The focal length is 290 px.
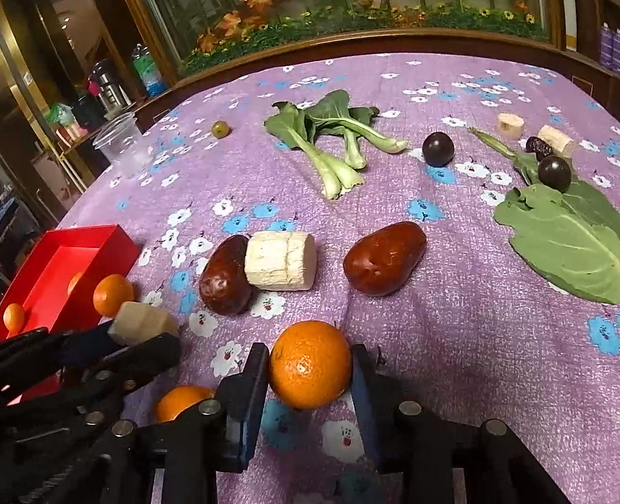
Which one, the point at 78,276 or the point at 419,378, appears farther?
the point at 78,276

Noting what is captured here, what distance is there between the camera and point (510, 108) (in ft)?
0.846

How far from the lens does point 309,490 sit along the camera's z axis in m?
0.089

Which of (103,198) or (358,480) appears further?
(103,198)

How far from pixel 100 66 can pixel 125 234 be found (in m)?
1.851

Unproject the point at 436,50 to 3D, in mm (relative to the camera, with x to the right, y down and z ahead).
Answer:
(486, -789, 862)

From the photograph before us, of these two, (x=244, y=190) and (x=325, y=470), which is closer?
(x=325, y=470)

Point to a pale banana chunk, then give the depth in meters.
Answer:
(282, 261), 0.138 meters

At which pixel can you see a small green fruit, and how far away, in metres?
(220, 128), 0.341 metres

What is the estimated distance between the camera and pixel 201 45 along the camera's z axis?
1072mm

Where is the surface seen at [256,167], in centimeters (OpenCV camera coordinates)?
(-4.9, -7.8, 26.0)

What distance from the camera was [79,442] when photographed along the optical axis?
54mm

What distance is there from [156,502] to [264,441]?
0.235ft

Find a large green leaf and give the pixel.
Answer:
[573,242]

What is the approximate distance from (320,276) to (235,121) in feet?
1.031

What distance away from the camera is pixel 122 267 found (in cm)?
21.0

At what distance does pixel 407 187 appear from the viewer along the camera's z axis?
0.191 meters

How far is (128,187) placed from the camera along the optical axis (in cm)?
34.6

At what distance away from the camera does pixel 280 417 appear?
114mm

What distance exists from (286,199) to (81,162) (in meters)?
2.175

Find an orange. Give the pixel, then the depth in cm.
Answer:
(310, 364), 9.8 cm
